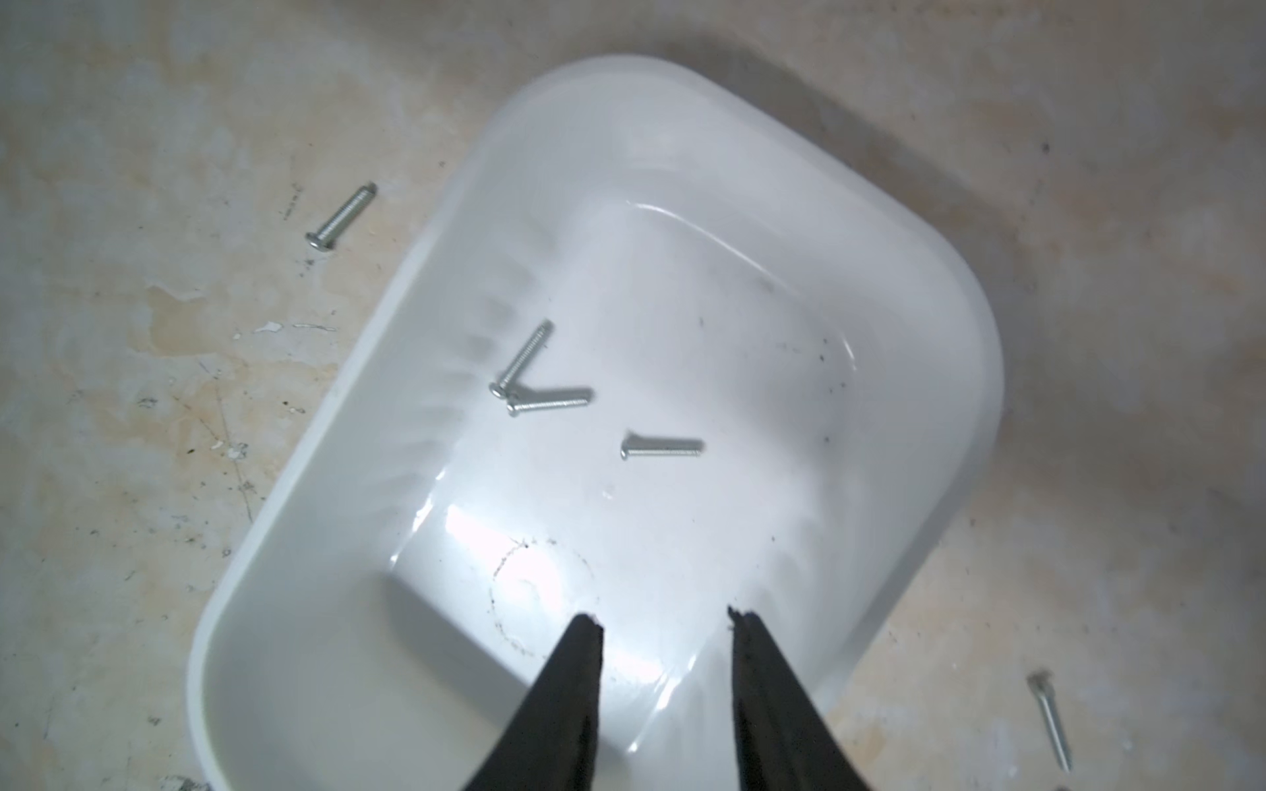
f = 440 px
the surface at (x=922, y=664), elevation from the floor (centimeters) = 0.0
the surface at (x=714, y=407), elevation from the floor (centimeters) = 0.0
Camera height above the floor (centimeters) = 18.6
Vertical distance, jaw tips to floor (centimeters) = 9.1
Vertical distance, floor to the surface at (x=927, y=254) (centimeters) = 6.8
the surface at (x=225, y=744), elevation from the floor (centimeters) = 7.0
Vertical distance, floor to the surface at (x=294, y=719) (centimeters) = 5.2
